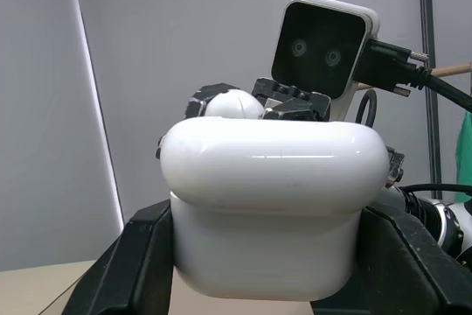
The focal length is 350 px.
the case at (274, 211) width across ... 1.8in.
